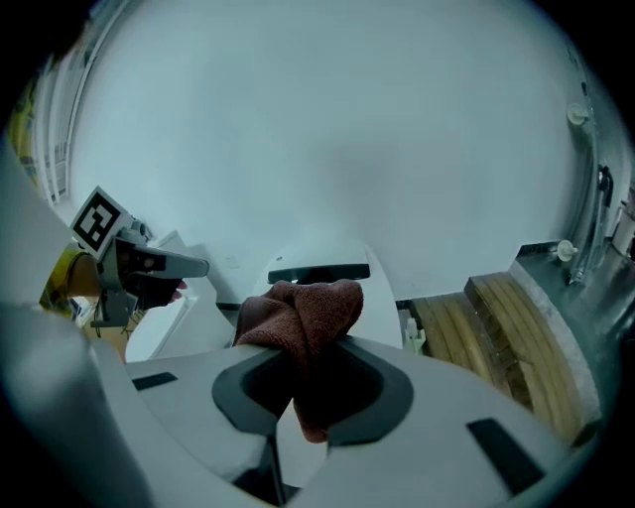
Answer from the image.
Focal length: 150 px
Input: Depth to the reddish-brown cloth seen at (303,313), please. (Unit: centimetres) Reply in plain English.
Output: About 9.5 centimeters from the camera.
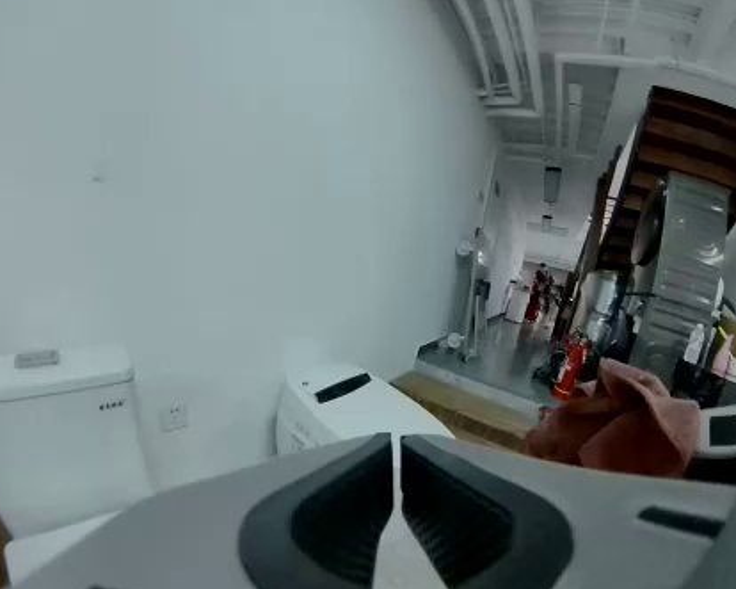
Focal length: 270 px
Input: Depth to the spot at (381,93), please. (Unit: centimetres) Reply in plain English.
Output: About 102.4 centimeters from the camera.
